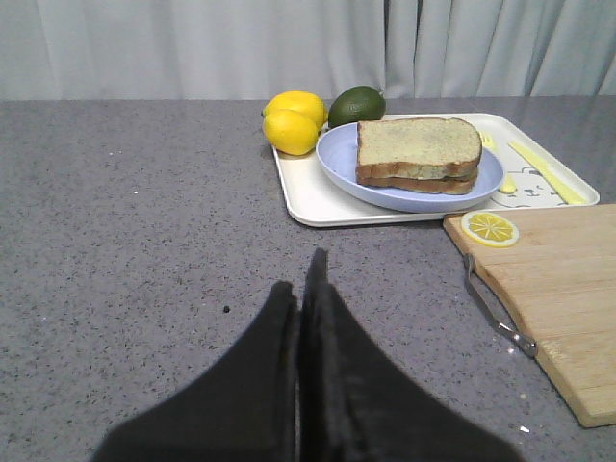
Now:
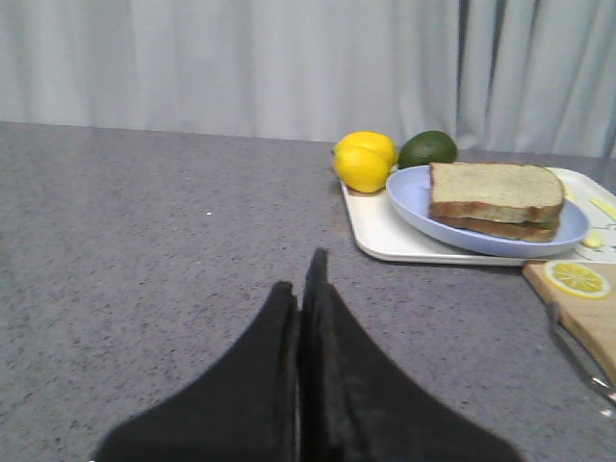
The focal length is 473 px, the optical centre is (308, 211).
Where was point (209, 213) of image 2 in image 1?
[136, 191]
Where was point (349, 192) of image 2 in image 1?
[280, 156]
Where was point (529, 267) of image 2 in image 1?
[448, 220]
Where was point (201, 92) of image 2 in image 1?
[116, 56]
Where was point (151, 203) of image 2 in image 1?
[73, 186]
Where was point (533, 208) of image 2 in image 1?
[452, 164]
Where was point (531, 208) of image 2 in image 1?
[451, 164]
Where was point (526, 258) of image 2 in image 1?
[445, 212]
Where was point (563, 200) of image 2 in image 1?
[481, 152]
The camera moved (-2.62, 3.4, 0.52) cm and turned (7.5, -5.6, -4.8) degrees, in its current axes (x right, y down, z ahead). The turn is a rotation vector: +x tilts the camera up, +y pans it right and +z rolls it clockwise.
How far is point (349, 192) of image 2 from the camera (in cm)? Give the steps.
Match in image 1: (280, 156)
Lens distortion: small
Without the rotation = (280, 156) rotated by (-7.5, 5.6, 4.8) degrees = (328, 218)
Shift in y = 218 - 192 = 26 px
Pixels from centre = 218 - 211 = 7 px
Depth = (focal length × move down - pixels from centre × move ahead) / shift = (473 × 3.4 - 7 × 0.52) / 26 = (1608.2 - 3.64) / 26 = 1604.56 / 26 = 61.7 cm
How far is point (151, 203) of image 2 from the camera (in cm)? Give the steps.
Match in image 1: (73, 186)
Lens distortion: small
Without the rotation = (73, 186) rotated by (-7.5, 5.6, 4.8) degrees = (129, 231)
Shift in y = 231 - 203 = 28 px
Pixels from centre = 231 - 211 = 20 px
Depth = (focal length × move down - pixels from centre × move ahead) / shift = (473 × 3.4 - 20 × 0.52) / 28 = (1608.2 - 10.4) / 28 = 1597.8 / 28 = 57.1 cm
